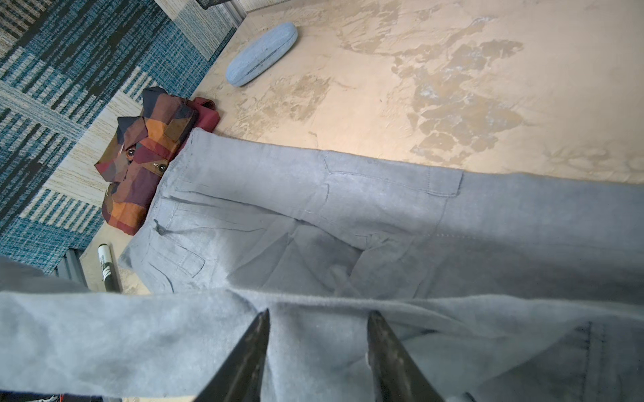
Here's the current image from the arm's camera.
Relative to the camera, is the spot at column 103, row 112 nearer than the spot at column 541, row 386? -> no
Am I right that the spot at column 302, row 61 is closer to the camera than the spot at column 562, row 222, or not? -> no
what is distance between the spot at column 541, row 386 and the spot at column 398, row 334 -> Somewhere around 7.4 cm.
Under 7 cm from the camera, the spot at column 398, row 334? -> no
how far is the spot at column 562, row 222 from the spot at column 511, row 242 in real life -> About 3.2 cm apart.
Can you tell if the spot at column 433, row 193 is more than 50 cm away from the camera? -> no
